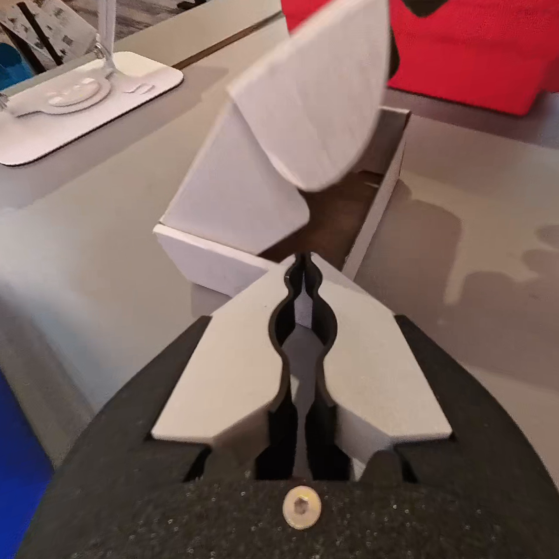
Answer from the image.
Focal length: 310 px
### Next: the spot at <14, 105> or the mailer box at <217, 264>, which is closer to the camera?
mailer box at <217, 264>

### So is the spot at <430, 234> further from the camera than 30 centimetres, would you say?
no

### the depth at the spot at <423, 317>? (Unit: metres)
0.181

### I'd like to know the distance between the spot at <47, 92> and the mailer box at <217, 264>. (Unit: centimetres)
41.9

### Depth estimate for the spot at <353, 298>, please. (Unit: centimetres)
10.2

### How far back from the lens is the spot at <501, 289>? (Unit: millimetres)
183

